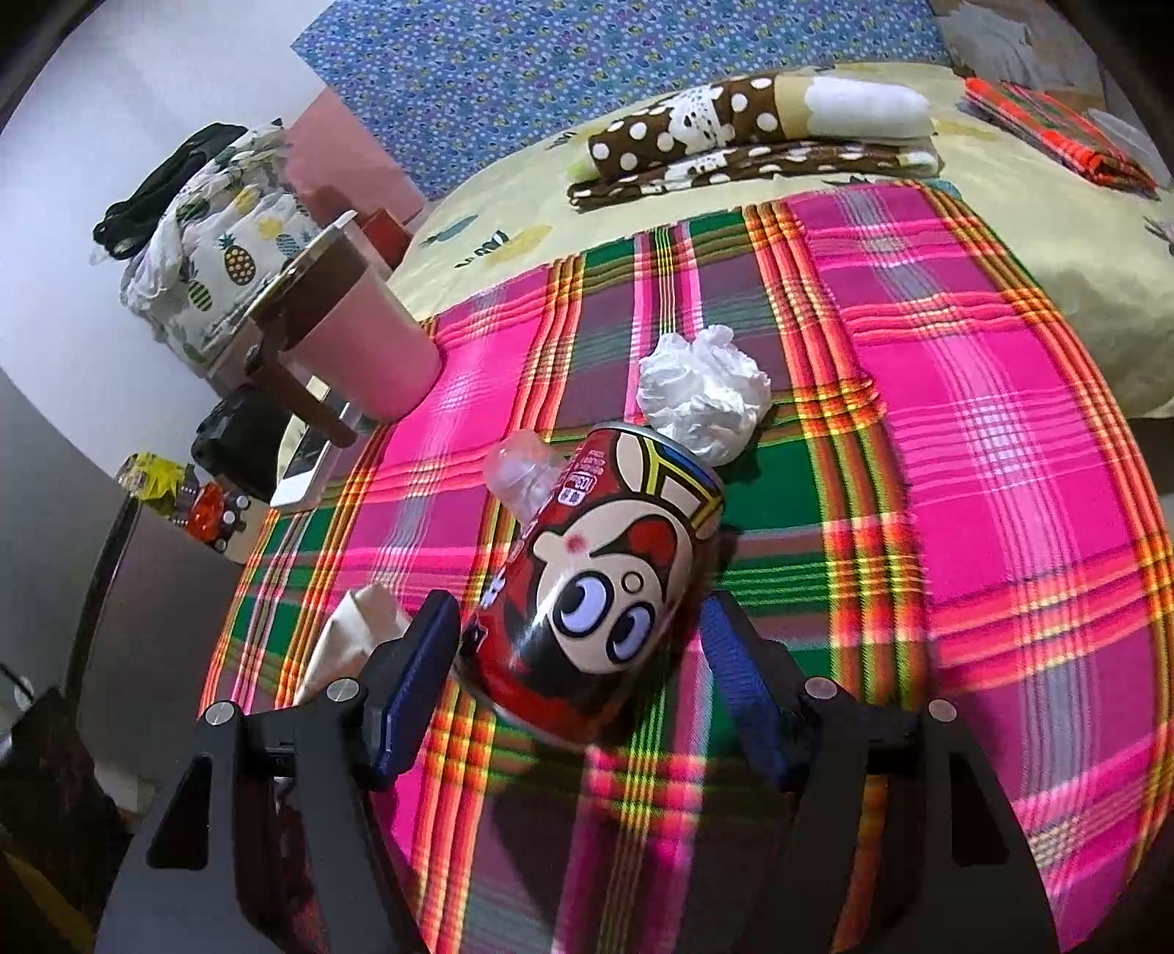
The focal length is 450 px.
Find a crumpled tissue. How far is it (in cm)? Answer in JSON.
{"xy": [700, 392], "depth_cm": 14.2}
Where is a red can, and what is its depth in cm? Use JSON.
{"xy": [595, 588], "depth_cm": 10.8}
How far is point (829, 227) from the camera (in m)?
0.197
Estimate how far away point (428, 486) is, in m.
0.242
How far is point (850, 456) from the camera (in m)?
0.136
